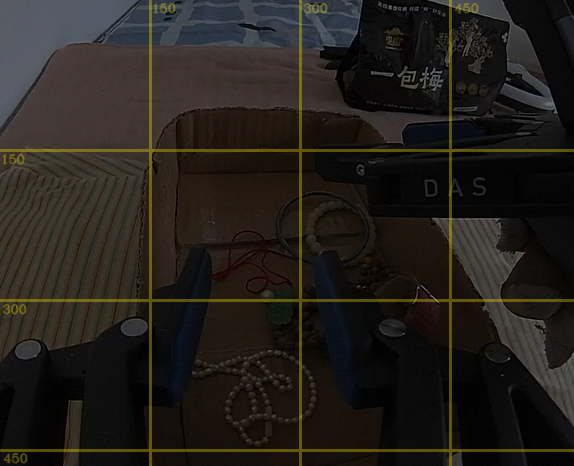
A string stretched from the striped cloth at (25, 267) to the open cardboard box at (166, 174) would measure 0.130 meters.
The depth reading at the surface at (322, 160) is 0.175 meters.
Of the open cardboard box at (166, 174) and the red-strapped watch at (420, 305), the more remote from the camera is the open cardboard box.
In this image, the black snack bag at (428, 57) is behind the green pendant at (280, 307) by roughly 0.161 meters.
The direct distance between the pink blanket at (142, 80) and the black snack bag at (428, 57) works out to 0.368 meters.
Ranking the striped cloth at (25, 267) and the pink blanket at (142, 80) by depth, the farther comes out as the pink blanket.
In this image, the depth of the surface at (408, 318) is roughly 0.170 meters.
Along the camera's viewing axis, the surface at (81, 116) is 0.340 meters out.
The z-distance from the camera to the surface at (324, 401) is 0.193 meters.
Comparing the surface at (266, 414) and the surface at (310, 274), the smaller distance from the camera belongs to the surface at (266, 414).
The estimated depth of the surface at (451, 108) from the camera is 0.432 meters.
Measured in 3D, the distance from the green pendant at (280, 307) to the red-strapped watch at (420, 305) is 0.088 meters.
